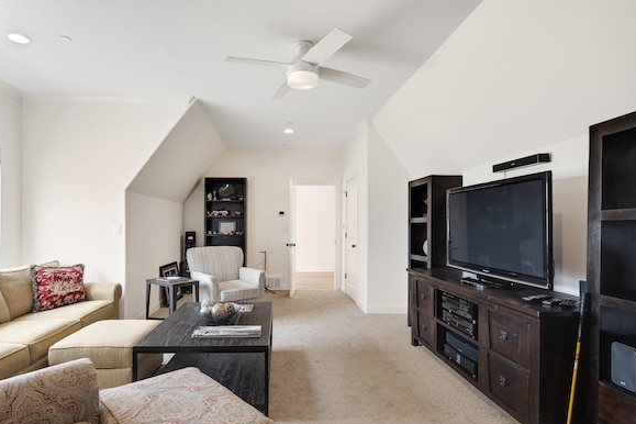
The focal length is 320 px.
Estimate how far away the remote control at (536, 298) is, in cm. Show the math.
Edges: (522, 299), (551, 296)
True span across the view ≈ 16.9 cm
Span in pixels = sqrt((551 - 522)^2 + (299 - 296)^2) = 29 px
Depth = focal length * true span / span in pixels = 320 * 16.9 / 29 = 186.5 cm
